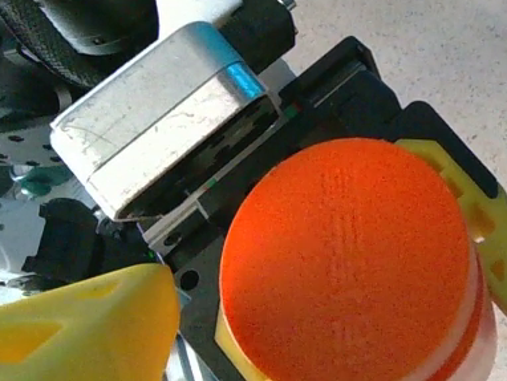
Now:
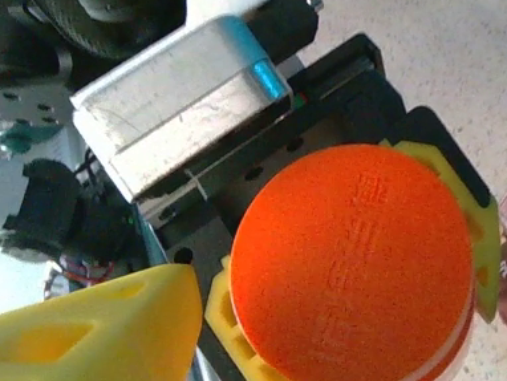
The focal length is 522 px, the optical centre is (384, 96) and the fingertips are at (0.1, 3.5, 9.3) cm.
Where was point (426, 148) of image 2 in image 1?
[426, 143]
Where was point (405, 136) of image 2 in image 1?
[403, 133]
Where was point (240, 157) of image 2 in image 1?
[238, 173]
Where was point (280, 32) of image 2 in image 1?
[254, 35]
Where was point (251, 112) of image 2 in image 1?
[228, 115]
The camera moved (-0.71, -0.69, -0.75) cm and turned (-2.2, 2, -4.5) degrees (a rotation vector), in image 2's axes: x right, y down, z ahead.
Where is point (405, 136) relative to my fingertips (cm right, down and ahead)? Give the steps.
Match in image 1: (403, 133)
Lens distortion: small
With the camera's turn undone = (403, 133) rotated by (2.2, -2, 4.5) degrees = (383, 114)
Disparity in x = 383 − 405 = -22 px
Pixels from centre = 383 − 384 = -1 px
Depth = (focal length × move right − pixels from centre × move ahead) / disparity = (522 × (-0.71) − (-1) × (-0.75)) / (-22) = (-370.62 − 0.75) / (-22) = -371.37 / (-22) = 16.9 cm
Right of the camera = (x − centre x) × depth / focal length = (405 − 384) × 16.9 / 522 = 0.7 cm
Down from the camera = (y − centre y) × depth / focal length = (136 − 96) × 16.9 / 522 = 1.3 cm
From the fingertips = (right, down, depth) − fingertips = (0.7, 1.3, 16.9) − (0.1, 3.5, 9.3) = (0.6, -2.2, 7.6) cm
Would the fingertips close on that exact spot? no
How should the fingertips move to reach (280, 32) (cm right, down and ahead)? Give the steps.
Match in image 1: (254, 35)
Lens distortion: small
With the camera's turn undone = (254, 35) rotated by (2.2, -2, 4.5) degrees = (240, 3)
Disparity in x = 240 − 280 = -40 px
Pixels from centre = 240 − 384 = -144 px
Depth = (focal length × move right − pixels from centre × move ahead) / disparity = (522 × (-0.71) − (-144) × (-0.75)) / (-40) = (-370.62 − 108) / (-40) = -478.62 / (-40) = 12.0 cm
Right of the camera = (x − centre x) × depth / focal length = (280 − 384) × 12.0 / 522 = -2.4 cm
Down from the camera = (y − centre y) × depth / focal length = (32 − 96) × 12.0 / 522 = -1.5 cm
From the fingertips = (right, down, depth) − fingertips = (-2.4, -1.5, 12.0) − (0.1, 3.5, 9.3) = (-2.5, -5.0, 2.7) cm
Would the fingertips close on that exact spot? no
